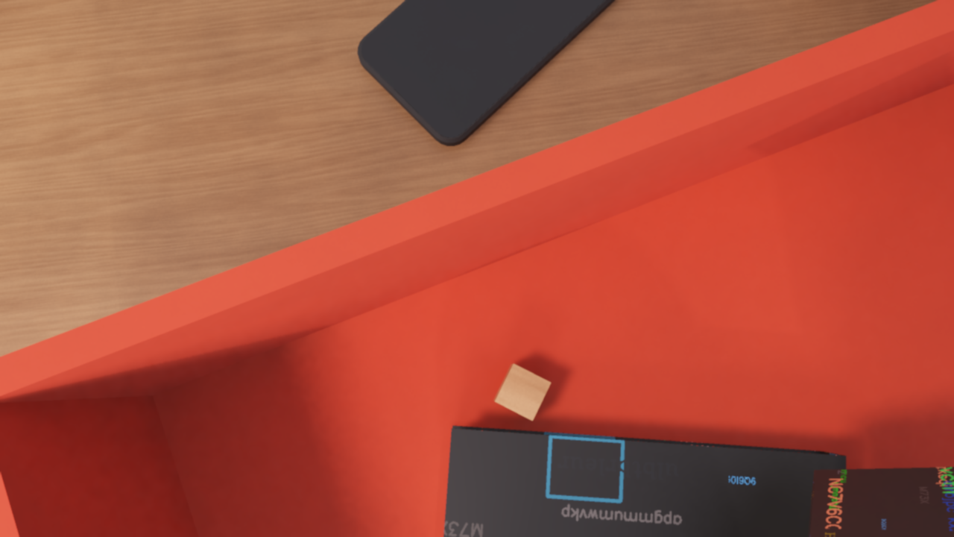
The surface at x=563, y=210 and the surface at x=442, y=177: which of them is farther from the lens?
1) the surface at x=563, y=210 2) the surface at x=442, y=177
2
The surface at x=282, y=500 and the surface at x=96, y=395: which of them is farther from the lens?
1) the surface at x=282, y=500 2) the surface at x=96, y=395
1
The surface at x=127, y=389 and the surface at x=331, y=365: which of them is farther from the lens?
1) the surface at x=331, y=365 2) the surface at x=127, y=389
1
